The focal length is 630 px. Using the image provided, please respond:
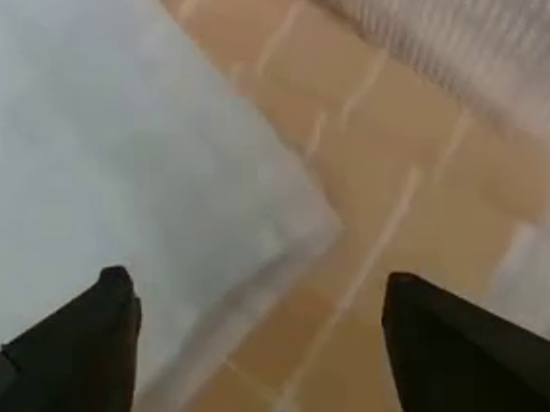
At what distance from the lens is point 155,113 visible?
186 millimetres

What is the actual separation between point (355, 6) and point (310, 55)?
0.091 feet

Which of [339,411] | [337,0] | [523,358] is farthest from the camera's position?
[337,0]

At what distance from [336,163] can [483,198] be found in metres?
0.042

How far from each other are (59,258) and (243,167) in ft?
0.193

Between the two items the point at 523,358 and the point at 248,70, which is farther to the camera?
the point at 248,70

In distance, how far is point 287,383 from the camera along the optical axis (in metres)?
0.175

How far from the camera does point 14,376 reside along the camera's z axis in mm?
66

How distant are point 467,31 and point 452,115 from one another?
31mm

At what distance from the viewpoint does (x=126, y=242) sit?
17.8cm

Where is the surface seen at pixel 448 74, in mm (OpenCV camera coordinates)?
(51, -40, 192)

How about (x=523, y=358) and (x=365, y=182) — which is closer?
(x=523, y=358)

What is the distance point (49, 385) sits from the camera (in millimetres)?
65

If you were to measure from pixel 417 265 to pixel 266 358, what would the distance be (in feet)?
0.161

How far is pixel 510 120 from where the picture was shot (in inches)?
7.24

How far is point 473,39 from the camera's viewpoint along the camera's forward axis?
0.547 ft

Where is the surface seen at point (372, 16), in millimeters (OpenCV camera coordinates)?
(31, -61, 203)

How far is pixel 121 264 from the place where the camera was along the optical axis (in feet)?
0.578

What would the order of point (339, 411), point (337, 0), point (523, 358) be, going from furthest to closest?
point (337, 0) → point (339, 411) → point (523, 358)

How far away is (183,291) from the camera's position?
0.178m

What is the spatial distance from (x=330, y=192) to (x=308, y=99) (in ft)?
0.096

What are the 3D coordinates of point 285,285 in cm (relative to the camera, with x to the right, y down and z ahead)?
(0.3, 2.2, 17.9)
